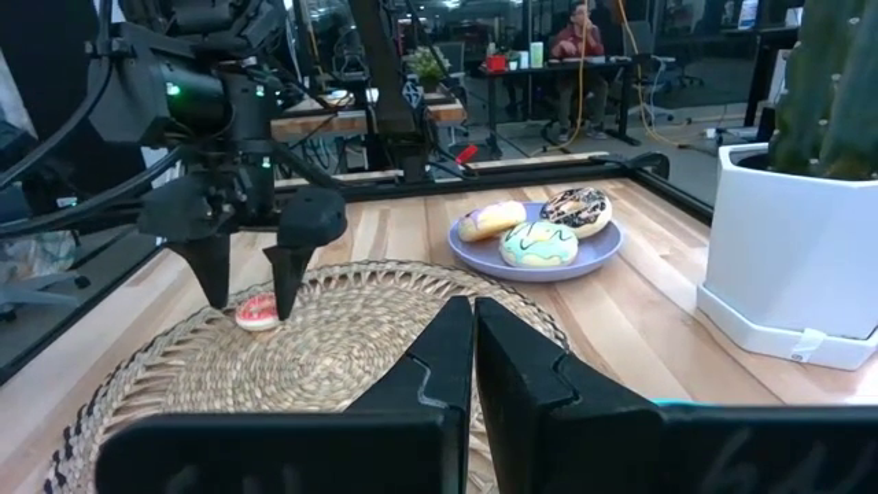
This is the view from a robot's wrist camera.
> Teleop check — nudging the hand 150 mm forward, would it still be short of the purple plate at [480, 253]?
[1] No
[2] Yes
2
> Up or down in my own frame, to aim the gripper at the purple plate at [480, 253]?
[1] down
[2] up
1
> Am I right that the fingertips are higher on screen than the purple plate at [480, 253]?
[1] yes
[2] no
2
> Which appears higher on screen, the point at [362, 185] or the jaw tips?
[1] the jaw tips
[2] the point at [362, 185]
2
